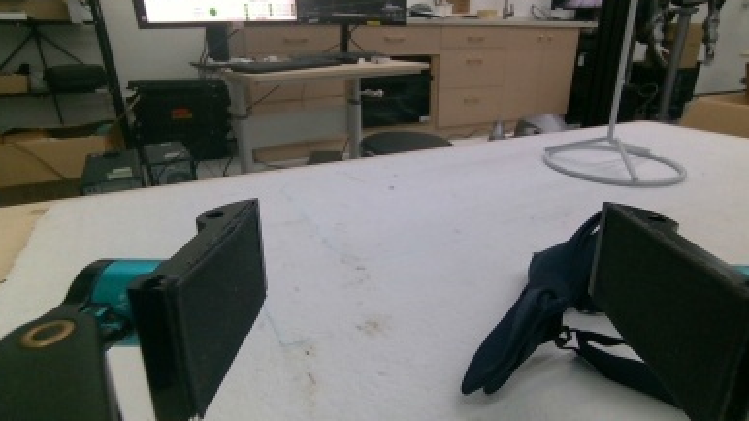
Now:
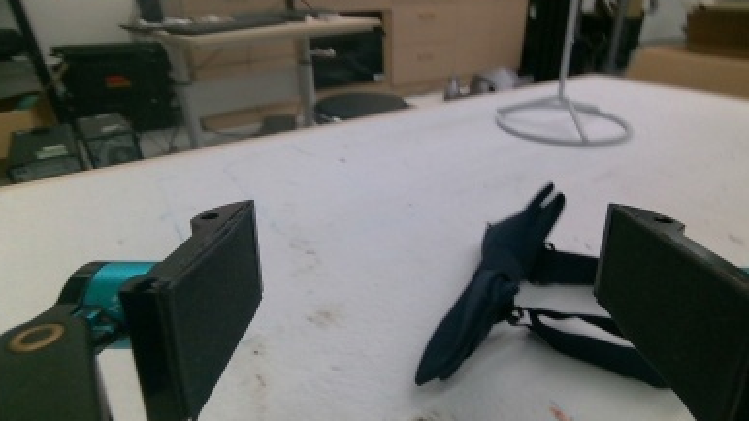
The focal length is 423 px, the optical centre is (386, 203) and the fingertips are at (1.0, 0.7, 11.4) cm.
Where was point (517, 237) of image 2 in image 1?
[564, 261]
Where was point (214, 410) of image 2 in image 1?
[268, 401]
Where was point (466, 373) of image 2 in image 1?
[512, 389]
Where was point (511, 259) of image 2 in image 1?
[558, 280]
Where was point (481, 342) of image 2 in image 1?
[528, 357]
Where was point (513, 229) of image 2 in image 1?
[560, 255]
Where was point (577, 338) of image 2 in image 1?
[627, 363]
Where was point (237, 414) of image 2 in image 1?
[289, 406]
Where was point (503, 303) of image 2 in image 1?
[551, 317]
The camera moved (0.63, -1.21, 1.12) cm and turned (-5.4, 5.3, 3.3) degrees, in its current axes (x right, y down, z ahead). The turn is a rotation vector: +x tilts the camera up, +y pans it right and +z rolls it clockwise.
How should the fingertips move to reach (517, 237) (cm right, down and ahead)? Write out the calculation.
Match in image 1: (564, 261)
Lens distortion: small
With the camera's turn undone = (564, 261) rotated by (5.4, -5.3, -3.3) degrees = (520, 211)
Shift in y = 211 - 237 = -26 px
Pixels from centre = 211 - 203 = 8 px
Depth = (focal length × move down - pixels from centre × move ahead) / shift = (423 × (-1.21) - 8 × 1.12) / (-26) = (-511.83 - 8.96) / (-26) = -520.79 / (-26) = 20.0 cm
Right of the camera = (x - centre x) × depth / focal length = (517 - 386) × 20.0 / 423 = 6.2 cm
Down from the camera = (y - centre y) × depth / focal length = (237 - 203) × 20.0 / 423 = 1.6 cm
Offset = (right, down, depth) - fingertips = (6.2, 1.6, 20.0) - (1.0, 0.7, 11.4) = (5.2, 0.9, 8.6) cm
Between the fingers? no
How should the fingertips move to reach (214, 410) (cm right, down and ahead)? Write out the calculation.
Match in image 1: (268, 401)
Lens distortion: small
With the camera's turn undone = (268, 401) rotated by (5.4, -5.3, -3.3) degrees = (241, 367)
Shift in y = 367 - 410 = -43 px
Pixels from centre = 367 - 203 = 164 px
Depth = (focal length × move down - pixels from centre × move ahead) / shift = (423 × (-1.21) - 164 × 1.12) / (-43) = (-511.83 - 183.68) / (-43) = -695.51 / (-43) = 16.2 cm
Right of the camera = (x - centre x) × depth / focal length = (214 - 386) × 16.2 / 423 = -6.6 cm
Down from the camera = (y - centre y) × depth / focal length = (410 - 203) × 16.2 / 423 = 7.9 cm
Offset = (right, down, depth) - fingertips = (-6.6, 7.9, 16.2) - (1.0, 0.7, 11.4) = (-7.6, 7.2, 4.8) cm
Between the fingers? no
